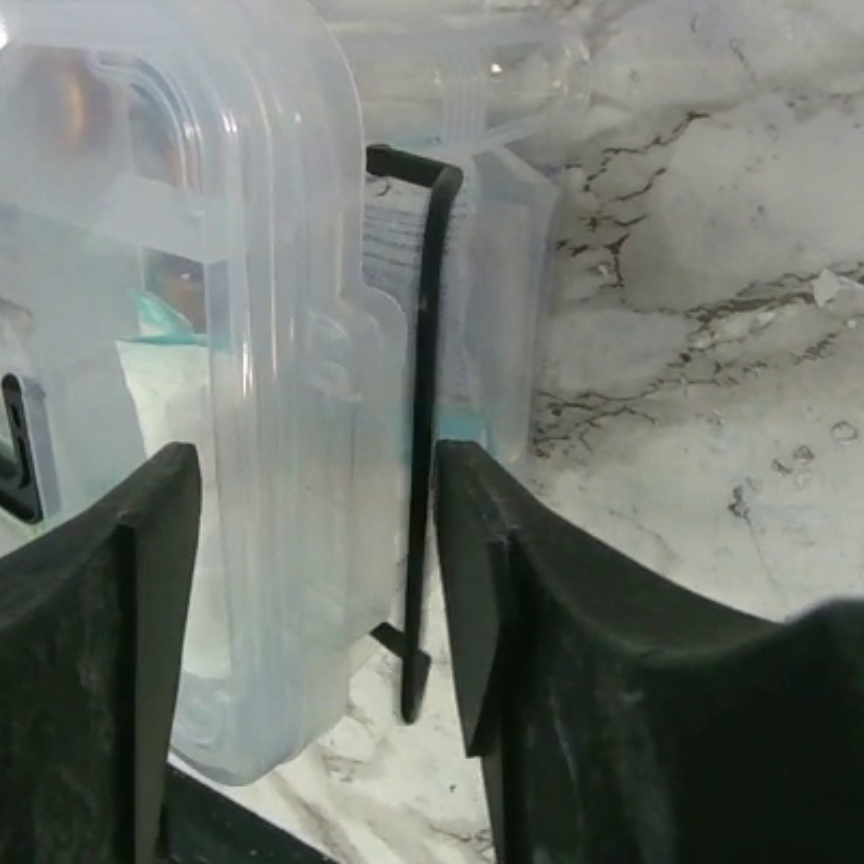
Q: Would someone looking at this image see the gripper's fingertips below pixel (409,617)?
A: no
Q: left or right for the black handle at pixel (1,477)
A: left
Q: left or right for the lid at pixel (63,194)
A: left
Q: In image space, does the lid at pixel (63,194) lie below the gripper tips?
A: no
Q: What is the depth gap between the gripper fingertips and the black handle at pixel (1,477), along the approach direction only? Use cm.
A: 2.4 centimeters
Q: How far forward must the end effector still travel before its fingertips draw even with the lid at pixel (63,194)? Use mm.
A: 39 millimeters
